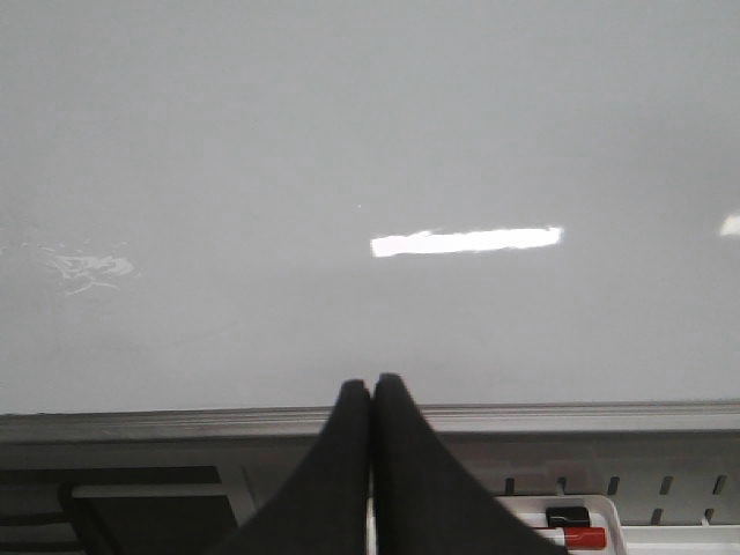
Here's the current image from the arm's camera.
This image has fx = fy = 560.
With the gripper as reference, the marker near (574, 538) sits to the right.
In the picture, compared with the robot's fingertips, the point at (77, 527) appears lower.
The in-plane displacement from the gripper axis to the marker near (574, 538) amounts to 0.155 metres to the right and 0.277 metres down.
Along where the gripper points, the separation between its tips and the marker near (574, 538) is 0.234 metres.
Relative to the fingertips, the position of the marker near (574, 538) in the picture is lower.
